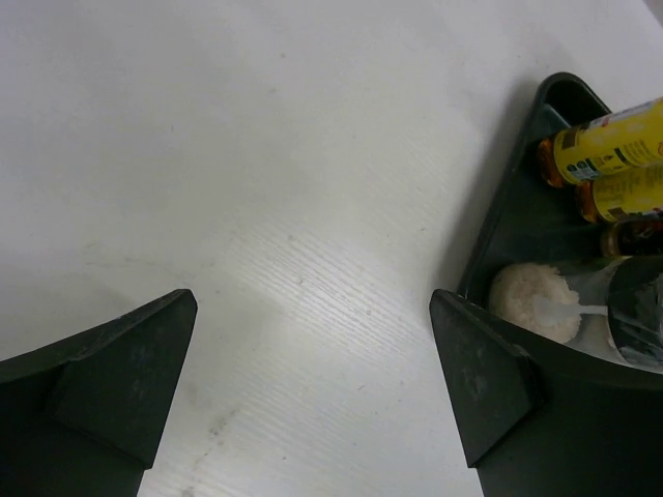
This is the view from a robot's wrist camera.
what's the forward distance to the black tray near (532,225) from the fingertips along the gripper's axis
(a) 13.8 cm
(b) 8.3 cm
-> a
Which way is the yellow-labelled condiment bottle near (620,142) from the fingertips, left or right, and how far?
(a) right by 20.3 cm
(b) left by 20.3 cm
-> a
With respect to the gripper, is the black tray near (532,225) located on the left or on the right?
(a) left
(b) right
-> b
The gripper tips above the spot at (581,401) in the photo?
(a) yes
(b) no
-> a
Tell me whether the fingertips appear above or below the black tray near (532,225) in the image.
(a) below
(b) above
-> a
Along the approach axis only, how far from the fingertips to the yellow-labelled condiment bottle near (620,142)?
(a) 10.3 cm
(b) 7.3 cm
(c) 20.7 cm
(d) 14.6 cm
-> d
